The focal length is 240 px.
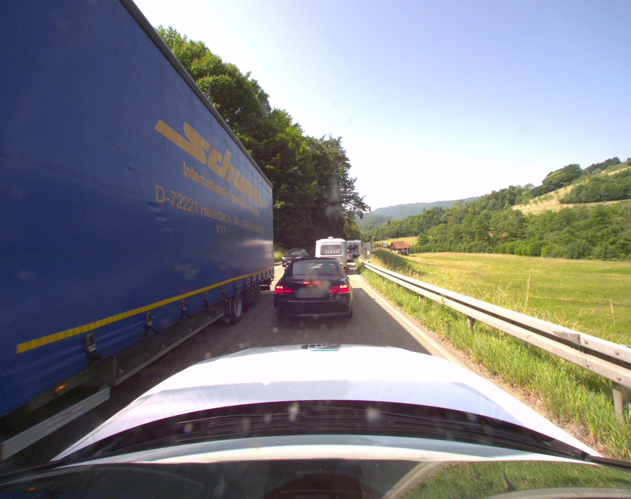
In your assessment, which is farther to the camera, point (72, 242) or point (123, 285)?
point (123, 285)

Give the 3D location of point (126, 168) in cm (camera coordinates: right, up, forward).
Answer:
(-179, 75, 235)

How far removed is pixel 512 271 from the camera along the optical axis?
53.1 m

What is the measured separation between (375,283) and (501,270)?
221 ft

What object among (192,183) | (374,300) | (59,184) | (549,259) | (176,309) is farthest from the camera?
(549,259)

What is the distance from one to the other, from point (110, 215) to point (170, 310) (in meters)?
1.27

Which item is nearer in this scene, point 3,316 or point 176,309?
point 3,316

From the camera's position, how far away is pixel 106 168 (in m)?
2.12

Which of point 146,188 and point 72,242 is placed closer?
point 72,242

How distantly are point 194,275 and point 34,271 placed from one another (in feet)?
5.49

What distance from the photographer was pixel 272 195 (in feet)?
30.2

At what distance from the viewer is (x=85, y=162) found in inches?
75.7

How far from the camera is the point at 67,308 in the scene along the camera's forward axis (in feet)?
5.77

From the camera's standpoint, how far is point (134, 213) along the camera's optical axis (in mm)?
2435

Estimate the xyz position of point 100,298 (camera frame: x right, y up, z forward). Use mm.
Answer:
(-1762, -393, 2027)

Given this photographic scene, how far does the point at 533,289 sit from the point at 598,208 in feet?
231

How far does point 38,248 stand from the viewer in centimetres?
186

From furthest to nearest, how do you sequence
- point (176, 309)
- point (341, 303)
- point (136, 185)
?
1. point (341, 303)
2. point (176, 309)
3. point (136, 185)

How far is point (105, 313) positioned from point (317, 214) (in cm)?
3913

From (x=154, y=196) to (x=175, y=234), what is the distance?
55cm

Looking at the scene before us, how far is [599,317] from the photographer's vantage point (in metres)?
20.7

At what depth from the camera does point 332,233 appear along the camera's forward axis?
53.8 m

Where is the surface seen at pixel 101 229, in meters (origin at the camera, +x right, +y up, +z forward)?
(-1.78, 0.16, 2.06)
